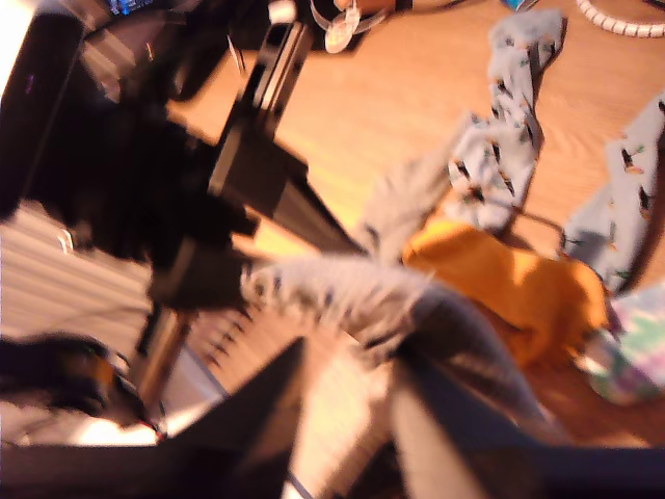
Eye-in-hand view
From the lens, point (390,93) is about 609 millimeters away.
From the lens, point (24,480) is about 52 millimeters away.
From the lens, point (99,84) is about 206 millimeters away.
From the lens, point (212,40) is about 834 millimeters away.
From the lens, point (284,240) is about 590 millimeters away.
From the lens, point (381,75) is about 630 millimeters away.
